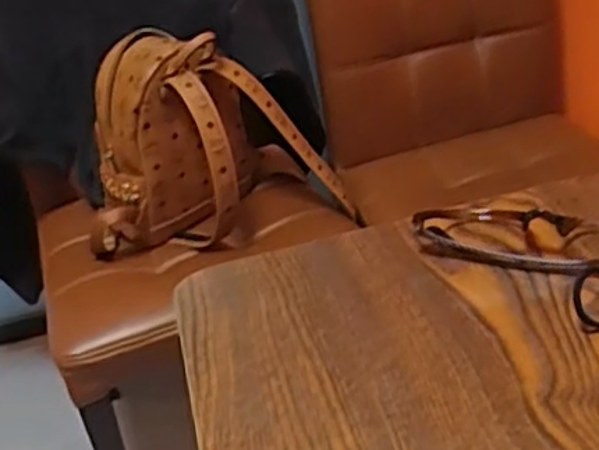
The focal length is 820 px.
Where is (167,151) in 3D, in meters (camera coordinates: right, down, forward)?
(-0.181, -0.102, 1.143)

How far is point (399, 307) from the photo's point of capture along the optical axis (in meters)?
0.430

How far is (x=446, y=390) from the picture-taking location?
0.369 metres

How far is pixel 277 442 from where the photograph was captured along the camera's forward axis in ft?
1.170

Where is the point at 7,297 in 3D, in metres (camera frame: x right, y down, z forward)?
(-0.656, 0.163, 1.897)

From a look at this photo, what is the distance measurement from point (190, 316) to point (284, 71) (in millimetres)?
879

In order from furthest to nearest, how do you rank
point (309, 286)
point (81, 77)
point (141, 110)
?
point (81, 77)
point (141, 110)
point (309, 286)

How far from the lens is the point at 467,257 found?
466mm

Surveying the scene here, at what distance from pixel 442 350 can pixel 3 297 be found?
166.5cm

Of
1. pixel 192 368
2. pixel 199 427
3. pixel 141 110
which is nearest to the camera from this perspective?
pixel 199 427

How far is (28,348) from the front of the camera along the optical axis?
1.879 meters

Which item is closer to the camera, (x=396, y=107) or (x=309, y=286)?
(x=309, y=286)

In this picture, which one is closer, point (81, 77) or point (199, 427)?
point (199, 427)

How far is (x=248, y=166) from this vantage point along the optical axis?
1.311 meters

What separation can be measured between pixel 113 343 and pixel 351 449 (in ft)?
2.342

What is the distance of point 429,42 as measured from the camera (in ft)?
4.253

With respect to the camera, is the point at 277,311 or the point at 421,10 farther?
the point at 421,10

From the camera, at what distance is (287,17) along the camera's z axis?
130.0 cm

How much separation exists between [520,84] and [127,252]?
685mm

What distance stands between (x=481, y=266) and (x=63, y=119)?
996 millimetres

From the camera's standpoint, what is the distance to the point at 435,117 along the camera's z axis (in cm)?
133.0

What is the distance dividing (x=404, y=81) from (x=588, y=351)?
97.0cm

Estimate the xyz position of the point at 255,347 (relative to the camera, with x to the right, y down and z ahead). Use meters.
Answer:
(-0.022, 0.062, 0.418)
